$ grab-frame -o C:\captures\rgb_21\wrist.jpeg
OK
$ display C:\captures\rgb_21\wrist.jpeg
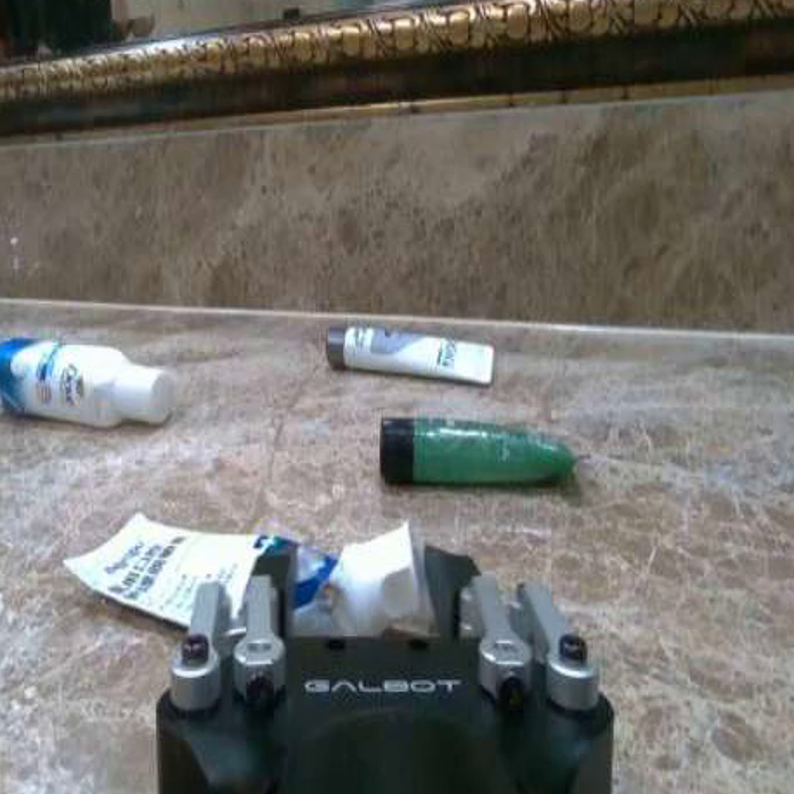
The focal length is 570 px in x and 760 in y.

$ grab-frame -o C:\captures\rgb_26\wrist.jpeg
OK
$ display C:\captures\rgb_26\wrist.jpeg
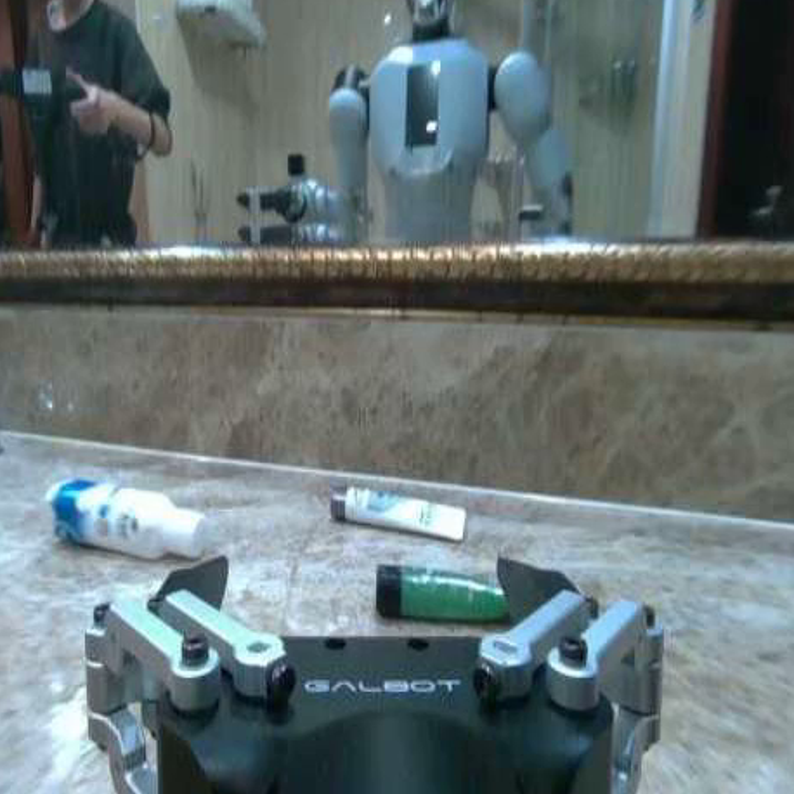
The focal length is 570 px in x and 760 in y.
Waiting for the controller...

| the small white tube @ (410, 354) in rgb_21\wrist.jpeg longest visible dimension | 4.5 inches |
